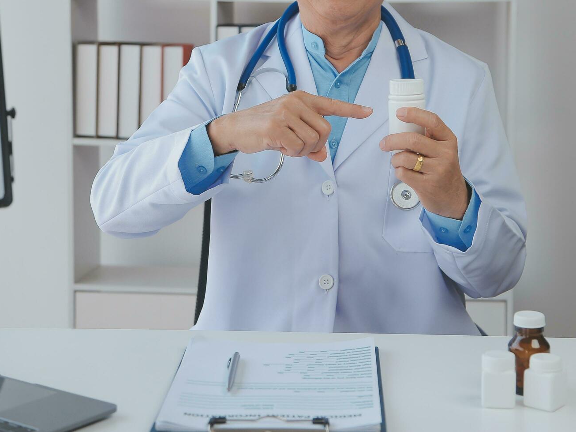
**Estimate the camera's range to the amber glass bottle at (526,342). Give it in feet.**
3.6

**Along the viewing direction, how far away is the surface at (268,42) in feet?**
5.1

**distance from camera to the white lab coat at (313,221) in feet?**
4.8

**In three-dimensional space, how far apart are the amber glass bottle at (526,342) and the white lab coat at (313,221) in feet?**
1.5

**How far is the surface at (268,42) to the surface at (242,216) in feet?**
0.8

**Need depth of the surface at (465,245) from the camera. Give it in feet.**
4.5

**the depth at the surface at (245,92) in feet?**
5.0

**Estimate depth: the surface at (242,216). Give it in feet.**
4.9

